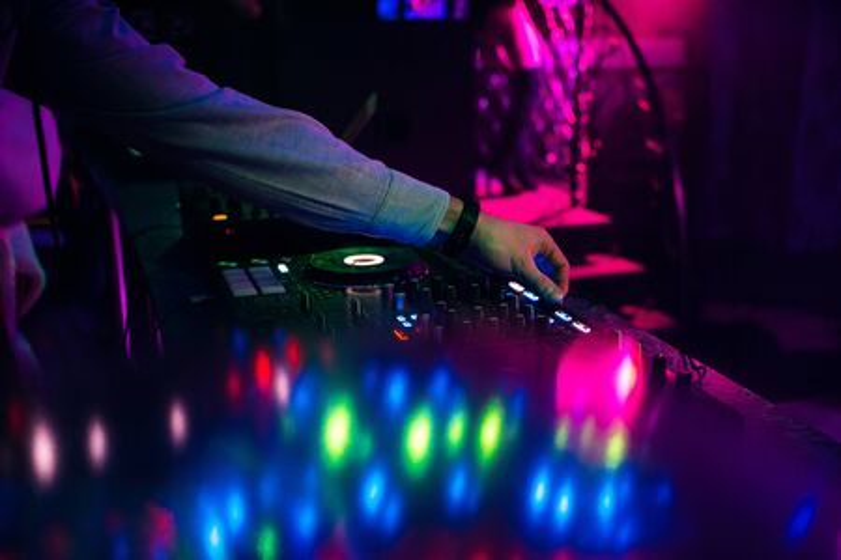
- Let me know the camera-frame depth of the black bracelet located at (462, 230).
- about 1.377 m
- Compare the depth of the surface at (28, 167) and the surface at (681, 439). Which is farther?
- the surface at (28, 167)
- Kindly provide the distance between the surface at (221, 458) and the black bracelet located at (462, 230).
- about 0.465 m
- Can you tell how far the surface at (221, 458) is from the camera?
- about 1.009 m
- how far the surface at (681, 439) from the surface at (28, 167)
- about 0.965 m
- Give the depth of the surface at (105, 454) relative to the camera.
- about 1.019 m
